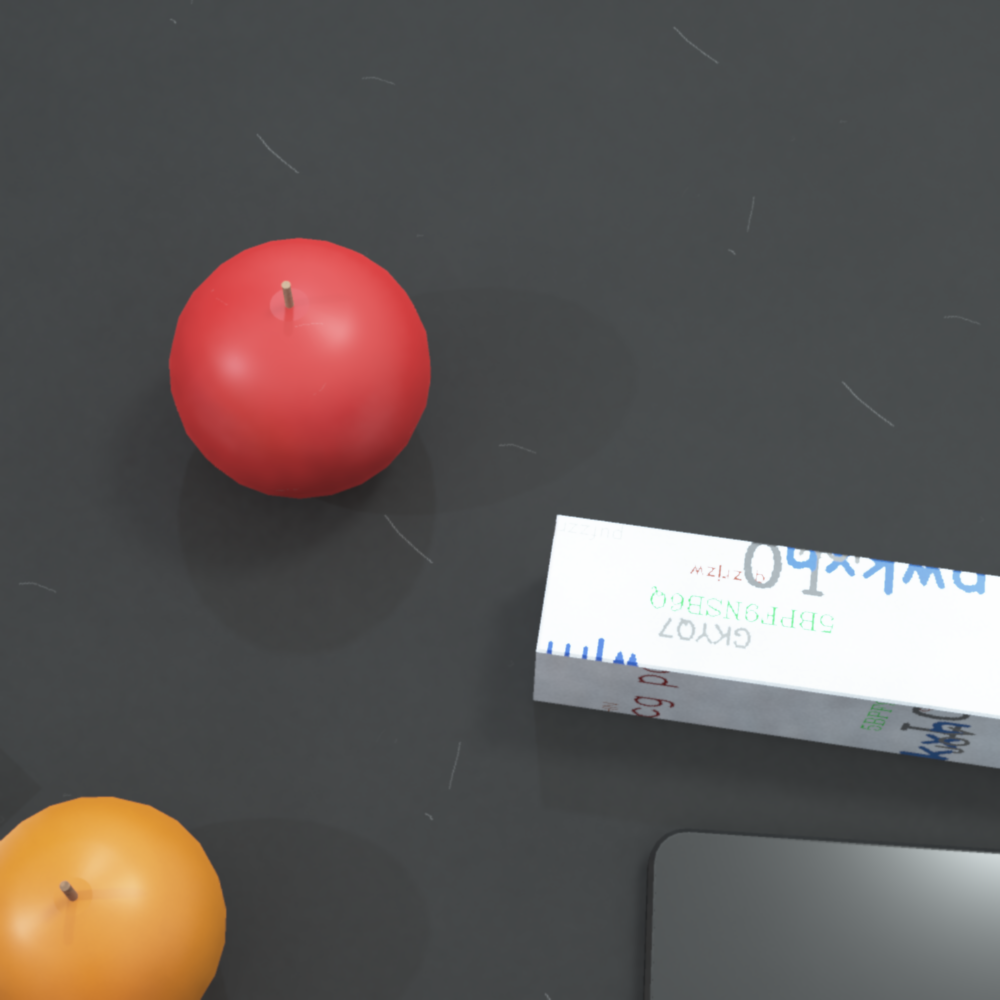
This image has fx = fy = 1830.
I need to know which of the point at <225, 381> and the point at <663, 218> is farther from the camera.
the point at <663, 218>
Find the distance between the point at <153, 912> and the camera. A rough figure will do.
0.45 m
Is the point at <609, 543> or the point at <449, 240> the nearer one?
the point at <609, 543>
does the point at <978, 677> sit further than 0.69 m away from the lens
no
So how far is the point at <663, 218> from the point at <225, 381>? A rough figure will do.
0.18 m
Camera distance of the point at <111, 171>? A rough figure will do.
0.62 m
